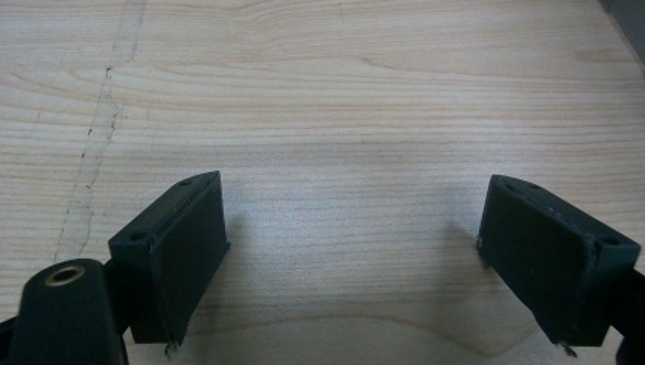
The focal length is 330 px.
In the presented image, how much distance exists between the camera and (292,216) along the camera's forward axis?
0.468ft

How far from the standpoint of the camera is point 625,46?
182 millimetres

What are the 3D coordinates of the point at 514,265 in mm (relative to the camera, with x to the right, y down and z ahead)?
(53, 23, 90)

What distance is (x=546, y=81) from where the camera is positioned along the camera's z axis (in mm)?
169

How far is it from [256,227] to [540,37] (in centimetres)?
18.6

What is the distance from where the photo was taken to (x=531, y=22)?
184 mm

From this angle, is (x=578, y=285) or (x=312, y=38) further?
(x=312, y=38)

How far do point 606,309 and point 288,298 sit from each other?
3.85 inches

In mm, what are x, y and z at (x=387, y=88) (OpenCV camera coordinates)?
(32, -47, 166)

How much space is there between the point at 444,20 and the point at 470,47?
0.023m

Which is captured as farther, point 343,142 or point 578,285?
point 343,142

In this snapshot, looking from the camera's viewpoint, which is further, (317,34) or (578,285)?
(317,34)

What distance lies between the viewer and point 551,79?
0.564ft

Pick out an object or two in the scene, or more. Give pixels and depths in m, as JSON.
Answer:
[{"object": "bare wooden tabletop", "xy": [343, 98], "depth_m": 0.164}]

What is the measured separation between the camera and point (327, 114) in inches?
6.30

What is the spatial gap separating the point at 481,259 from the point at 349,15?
0.469ft

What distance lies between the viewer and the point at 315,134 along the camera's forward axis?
0.156 meters

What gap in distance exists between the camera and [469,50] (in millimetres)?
176
